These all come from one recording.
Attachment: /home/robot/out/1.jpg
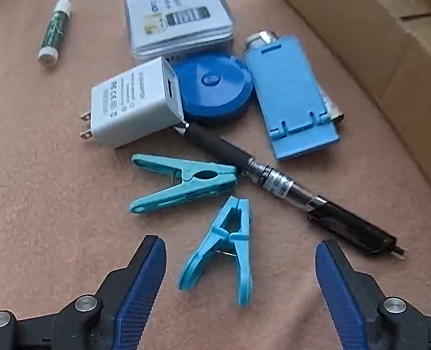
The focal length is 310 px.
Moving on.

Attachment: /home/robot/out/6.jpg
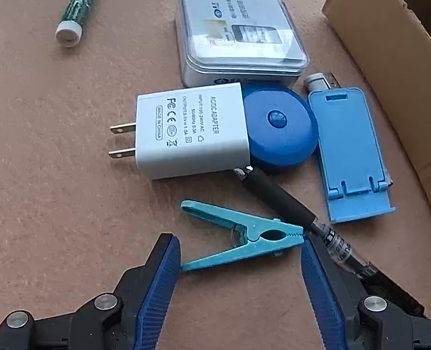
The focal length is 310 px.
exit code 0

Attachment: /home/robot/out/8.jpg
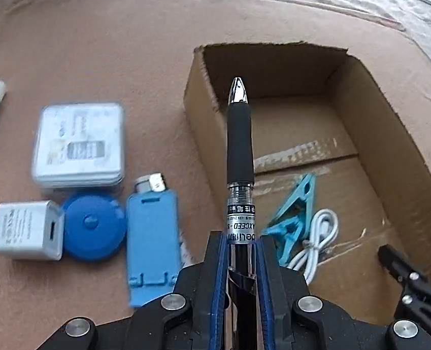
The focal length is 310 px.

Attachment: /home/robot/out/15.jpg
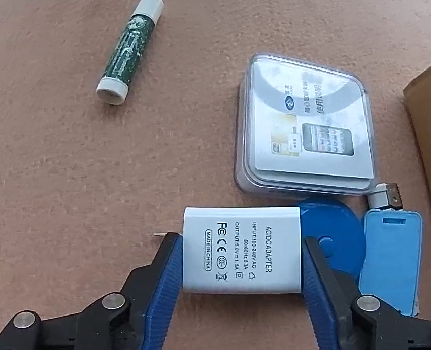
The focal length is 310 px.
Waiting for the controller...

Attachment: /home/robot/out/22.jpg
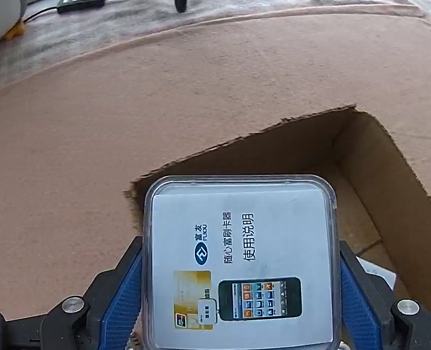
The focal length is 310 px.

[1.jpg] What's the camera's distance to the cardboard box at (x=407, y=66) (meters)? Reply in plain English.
Roughly 0.137 metres.

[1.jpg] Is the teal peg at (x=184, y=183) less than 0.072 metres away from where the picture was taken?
no

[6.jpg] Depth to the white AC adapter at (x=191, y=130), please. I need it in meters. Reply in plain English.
Looks like 0.125 metres.

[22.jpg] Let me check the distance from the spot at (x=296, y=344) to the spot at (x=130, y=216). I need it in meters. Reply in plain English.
About 0.166 metres, straight-line.

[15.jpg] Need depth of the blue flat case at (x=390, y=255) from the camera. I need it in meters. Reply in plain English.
That's 0.143 metres.

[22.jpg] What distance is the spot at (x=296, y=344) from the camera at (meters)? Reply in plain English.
0.089 metres, roughly.

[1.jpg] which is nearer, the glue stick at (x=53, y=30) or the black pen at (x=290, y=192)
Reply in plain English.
Should be the black pen.

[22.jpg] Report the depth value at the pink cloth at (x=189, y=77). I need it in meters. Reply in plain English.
Approximately 0.289 metres.

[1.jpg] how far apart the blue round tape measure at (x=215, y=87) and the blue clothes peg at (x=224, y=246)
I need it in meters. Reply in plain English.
About 0.089 metres, straight-line.

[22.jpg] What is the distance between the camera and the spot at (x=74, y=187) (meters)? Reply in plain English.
I'd say 0.234 metres.

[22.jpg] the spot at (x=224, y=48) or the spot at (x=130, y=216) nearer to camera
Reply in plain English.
The spot at (x=130, y=216).

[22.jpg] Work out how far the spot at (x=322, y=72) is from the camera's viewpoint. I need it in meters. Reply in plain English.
It's about 0.300 metres away.

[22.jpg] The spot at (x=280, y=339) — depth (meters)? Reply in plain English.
Approximately 0.090 metres.

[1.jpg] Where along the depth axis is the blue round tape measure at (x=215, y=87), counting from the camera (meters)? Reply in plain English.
Maybe 0.174 metres.

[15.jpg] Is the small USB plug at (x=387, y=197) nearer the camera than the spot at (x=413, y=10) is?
yes

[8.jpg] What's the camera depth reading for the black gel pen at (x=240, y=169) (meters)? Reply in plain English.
Estimated at 0.125 metres.

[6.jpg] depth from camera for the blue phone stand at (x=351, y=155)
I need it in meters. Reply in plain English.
That's 0.159 metres.

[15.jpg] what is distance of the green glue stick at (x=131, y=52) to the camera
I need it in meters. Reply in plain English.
The depth is 0.147 metres.

